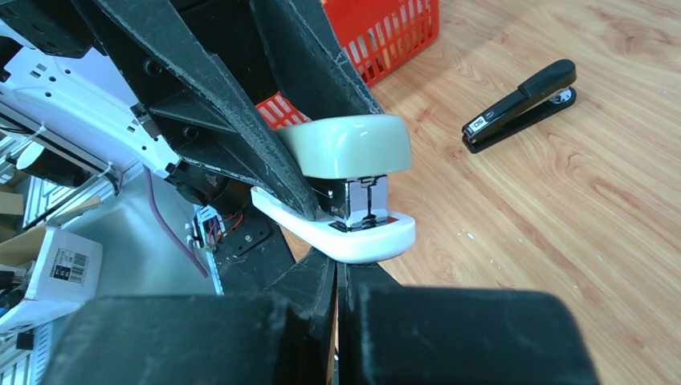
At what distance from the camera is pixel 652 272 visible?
33.4 centimetres

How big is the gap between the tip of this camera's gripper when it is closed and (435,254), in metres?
0.309

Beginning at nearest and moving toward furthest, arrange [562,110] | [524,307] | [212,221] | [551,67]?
[524,307], [551,67], [562,110], [212,221]

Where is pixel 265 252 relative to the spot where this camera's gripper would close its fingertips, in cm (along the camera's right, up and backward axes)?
(-10.3, -7.5, -37.2)

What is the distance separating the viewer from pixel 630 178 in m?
0.380

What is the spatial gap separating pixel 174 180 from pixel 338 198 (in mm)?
415

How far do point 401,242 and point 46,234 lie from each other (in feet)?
2.337

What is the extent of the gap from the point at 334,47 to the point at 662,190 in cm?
42.6

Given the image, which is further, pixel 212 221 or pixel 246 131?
pixel 212 221

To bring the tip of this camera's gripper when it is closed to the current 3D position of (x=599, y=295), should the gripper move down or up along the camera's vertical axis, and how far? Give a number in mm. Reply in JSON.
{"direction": "down", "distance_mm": 87}

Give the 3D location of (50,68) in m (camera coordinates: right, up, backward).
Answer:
(-0.321, 0.137, -0.381)

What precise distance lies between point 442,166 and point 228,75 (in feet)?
1.363

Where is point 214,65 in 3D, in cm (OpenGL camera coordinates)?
(-3.7, 3.7, -10.2)

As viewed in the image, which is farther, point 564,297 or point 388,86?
point 388,86

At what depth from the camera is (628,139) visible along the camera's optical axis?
40.0 centimetres

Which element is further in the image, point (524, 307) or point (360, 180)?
point (360, 180)

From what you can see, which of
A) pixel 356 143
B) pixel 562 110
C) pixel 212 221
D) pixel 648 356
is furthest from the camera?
pixel 212 221

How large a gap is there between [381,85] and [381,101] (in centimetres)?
3.8

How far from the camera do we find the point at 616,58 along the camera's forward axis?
1.489 feet

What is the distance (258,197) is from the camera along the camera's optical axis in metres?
0.154

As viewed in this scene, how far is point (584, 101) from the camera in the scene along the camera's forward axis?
1.452 ft

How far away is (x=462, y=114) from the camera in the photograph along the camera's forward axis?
50.6 centimetres

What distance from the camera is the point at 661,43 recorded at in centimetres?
44.0

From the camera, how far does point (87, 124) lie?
40.9cm

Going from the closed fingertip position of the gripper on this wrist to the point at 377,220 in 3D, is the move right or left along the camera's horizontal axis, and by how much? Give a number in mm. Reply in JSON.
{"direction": "right", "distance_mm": 18}

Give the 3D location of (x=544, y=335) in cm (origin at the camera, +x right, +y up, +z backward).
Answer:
(1.9, -1.3, -3.1)
